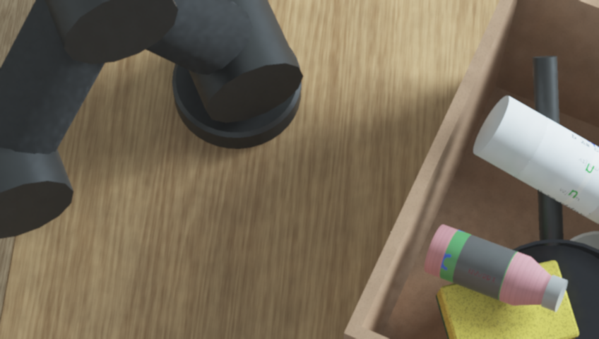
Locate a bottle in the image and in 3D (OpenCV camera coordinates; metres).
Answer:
(492, 270), at (0.169, 0.088, 1.338)

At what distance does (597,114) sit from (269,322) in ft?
1.328

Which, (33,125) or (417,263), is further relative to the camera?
(417,263)

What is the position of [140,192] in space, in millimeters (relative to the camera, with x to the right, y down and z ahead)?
(-165, 24, 1582)

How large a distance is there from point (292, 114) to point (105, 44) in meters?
0.322

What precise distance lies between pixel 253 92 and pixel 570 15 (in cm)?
31.7

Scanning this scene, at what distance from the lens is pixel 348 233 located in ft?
5.130

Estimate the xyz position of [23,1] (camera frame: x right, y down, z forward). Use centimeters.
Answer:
(-45.8, -27.8, 253.8)

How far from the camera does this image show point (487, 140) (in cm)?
135.0

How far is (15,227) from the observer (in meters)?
1.432

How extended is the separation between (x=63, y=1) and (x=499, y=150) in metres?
0.398

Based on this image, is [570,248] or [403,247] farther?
[570,248]

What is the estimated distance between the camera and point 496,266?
1.338 m

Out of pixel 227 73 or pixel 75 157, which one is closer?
pixel 227 73

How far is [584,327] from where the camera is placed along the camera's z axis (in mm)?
1478

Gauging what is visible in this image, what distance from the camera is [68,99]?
4.465 ft

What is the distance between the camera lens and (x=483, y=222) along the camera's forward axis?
5.139ft

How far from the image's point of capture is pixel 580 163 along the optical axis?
4.420 feet
